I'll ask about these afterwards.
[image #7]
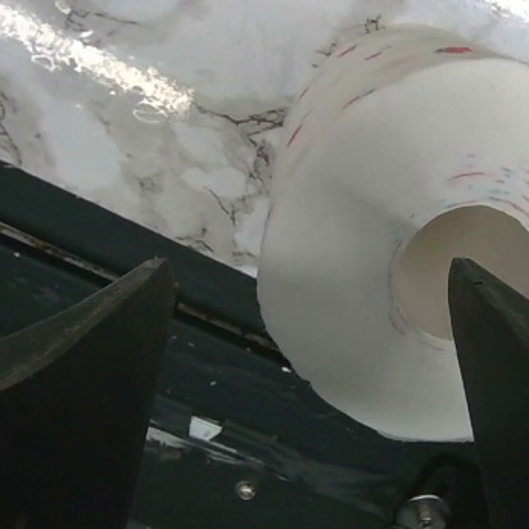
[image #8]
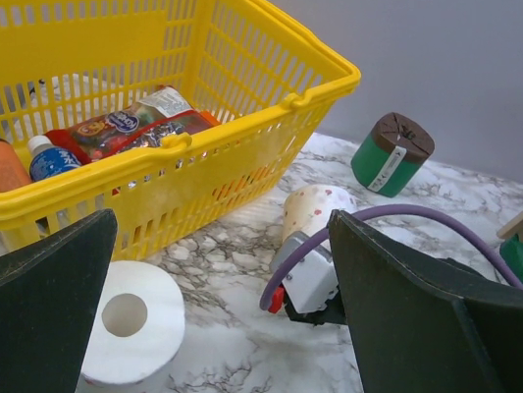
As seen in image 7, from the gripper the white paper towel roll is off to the right.
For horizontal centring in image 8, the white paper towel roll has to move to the right.
